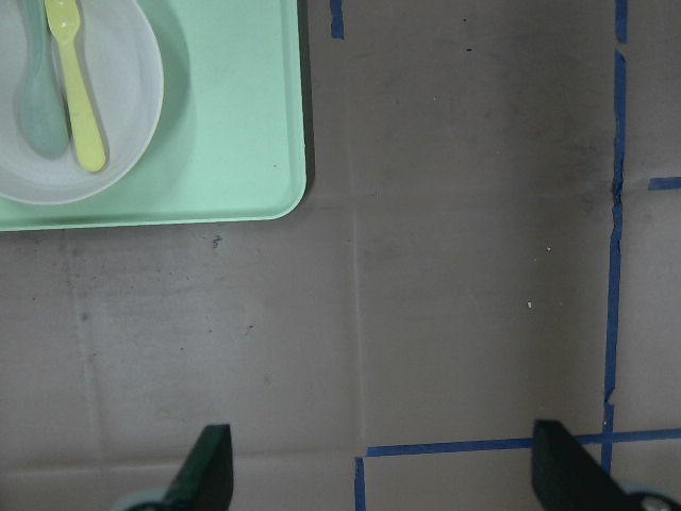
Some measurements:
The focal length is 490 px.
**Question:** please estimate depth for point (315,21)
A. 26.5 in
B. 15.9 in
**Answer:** B

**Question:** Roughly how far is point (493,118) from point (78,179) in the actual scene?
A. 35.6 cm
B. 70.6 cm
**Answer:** A

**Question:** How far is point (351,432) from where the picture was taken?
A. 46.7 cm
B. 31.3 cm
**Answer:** A

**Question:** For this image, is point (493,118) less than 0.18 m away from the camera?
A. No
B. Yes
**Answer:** A

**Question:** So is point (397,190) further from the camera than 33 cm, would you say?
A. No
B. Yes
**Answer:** B

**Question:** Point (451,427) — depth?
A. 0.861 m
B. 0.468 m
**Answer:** B

